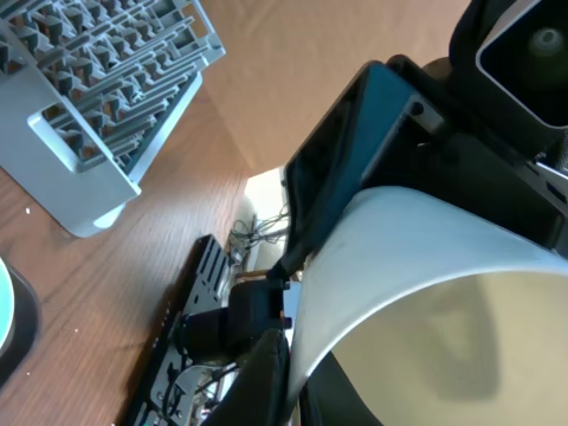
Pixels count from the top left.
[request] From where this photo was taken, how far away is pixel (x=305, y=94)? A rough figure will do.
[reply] 87 cm.
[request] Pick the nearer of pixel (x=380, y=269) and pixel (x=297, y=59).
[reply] Pixel (x=380, y=269).
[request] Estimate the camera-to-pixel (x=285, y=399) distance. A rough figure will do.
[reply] 7 cm.
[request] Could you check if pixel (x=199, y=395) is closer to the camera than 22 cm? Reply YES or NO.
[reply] NO.
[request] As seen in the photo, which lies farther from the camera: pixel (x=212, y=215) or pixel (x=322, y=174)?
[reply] Pixel (x=212, y=215).
